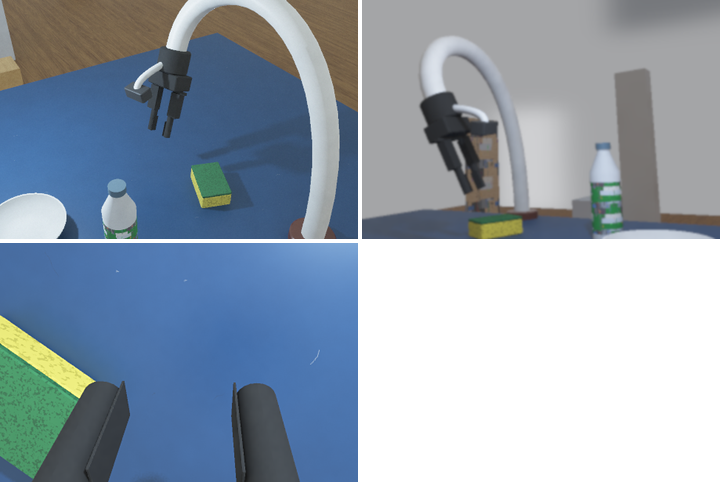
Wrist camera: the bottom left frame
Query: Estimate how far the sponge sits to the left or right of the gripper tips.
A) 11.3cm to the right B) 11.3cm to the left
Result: B) 11.3cm to the left
